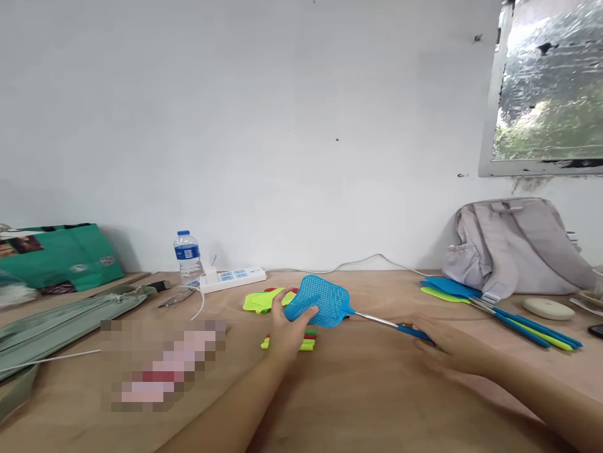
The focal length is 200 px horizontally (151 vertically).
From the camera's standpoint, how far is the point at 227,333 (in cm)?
44.1

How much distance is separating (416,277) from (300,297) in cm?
46.2

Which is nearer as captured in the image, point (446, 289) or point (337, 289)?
point (337, 289)

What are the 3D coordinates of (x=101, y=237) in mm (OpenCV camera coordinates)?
(-723, 55, 808)

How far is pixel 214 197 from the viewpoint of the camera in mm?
744

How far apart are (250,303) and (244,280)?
0.540 ft

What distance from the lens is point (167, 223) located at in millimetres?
833

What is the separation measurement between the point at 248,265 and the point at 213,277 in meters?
0.167

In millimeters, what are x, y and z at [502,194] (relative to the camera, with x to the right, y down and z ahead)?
(694, -144, 627)

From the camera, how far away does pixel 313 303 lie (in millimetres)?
351

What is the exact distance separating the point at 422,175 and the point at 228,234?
0.728 meters

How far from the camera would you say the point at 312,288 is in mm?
369

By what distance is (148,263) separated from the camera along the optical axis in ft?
2.919

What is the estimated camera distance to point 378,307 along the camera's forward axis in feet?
1.565

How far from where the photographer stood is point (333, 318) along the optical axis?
339mm

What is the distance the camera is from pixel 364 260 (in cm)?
71.5

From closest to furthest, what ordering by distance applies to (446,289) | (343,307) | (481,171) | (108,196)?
1. (343,307)
2. (446,289)
3. (481,171)
4. (108,196)

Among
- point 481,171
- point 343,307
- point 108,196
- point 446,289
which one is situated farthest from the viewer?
point 108,196

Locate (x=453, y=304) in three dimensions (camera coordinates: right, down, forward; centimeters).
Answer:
(37.4, 25.4, 45.4)

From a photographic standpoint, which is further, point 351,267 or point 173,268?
point 173,268

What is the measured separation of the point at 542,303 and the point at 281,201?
75.7 centimetres

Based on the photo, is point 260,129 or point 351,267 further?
point 351,267

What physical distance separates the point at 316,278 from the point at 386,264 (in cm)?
42.7
